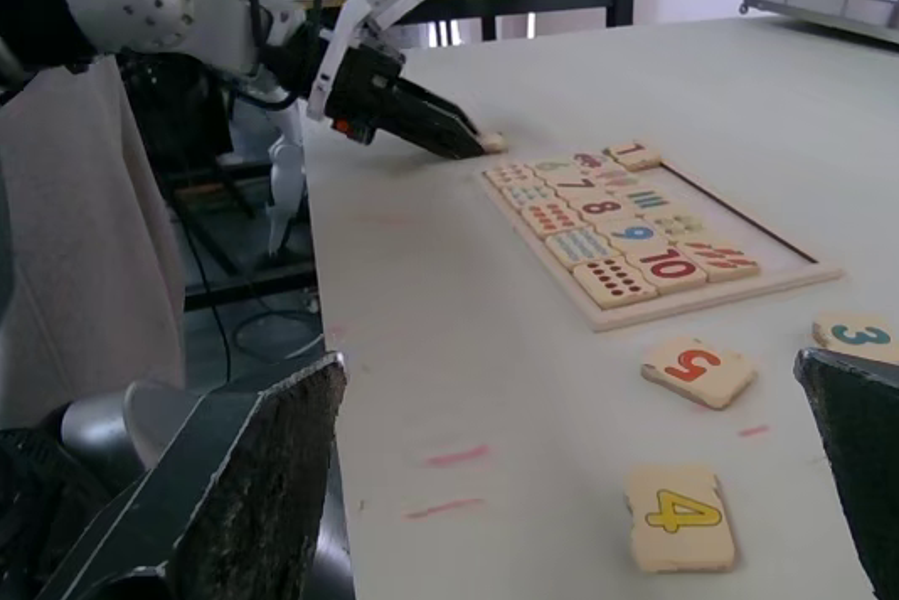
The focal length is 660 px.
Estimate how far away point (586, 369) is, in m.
0.252
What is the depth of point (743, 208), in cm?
36.2
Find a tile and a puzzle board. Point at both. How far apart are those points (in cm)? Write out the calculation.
Tile: at (704, 375), depth ≈ 23.7 cm
Puzzle board: at (551, 206), depth ≈ 37.3 cm
Offset across the image ≈ 9.8 cm
Depth offset = 37.3 - 23.7 = 13.6 cm
Distance = √(offset across the image² + depth offset²) = √(9.8² + 13.6²) = 16.8 cm
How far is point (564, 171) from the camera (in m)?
0.418
